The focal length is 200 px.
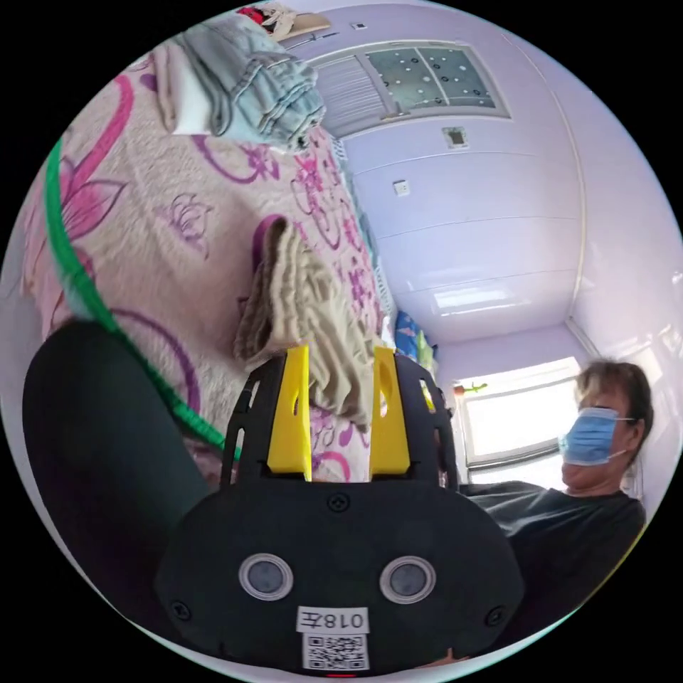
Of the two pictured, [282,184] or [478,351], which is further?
[478,351]

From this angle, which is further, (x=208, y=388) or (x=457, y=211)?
(x=457, y=211)

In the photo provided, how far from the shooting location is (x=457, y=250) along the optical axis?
1442 millimetres

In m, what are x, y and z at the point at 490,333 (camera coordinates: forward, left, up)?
(1.973, -1.723, 0.167)

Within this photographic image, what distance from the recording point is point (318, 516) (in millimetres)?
42

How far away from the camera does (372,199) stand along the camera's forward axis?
4.229 feet

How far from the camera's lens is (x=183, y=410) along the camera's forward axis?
5.82 inches

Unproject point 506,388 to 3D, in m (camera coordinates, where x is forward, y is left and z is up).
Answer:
(1.627, -1.682, -0.424)

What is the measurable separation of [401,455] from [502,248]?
2.088 metres

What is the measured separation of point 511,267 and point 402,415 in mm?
2191

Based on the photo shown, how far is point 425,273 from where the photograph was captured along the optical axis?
165.3 centimetres

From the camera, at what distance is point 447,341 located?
7.083ft

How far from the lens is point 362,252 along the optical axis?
91.0 cm

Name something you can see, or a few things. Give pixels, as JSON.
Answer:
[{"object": "white sticker", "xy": [332, 620]}]

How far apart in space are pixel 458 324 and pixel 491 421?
1.072 m

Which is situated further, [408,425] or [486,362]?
[486,362]

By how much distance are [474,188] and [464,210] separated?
0.209 meters

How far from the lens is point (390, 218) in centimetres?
137.6
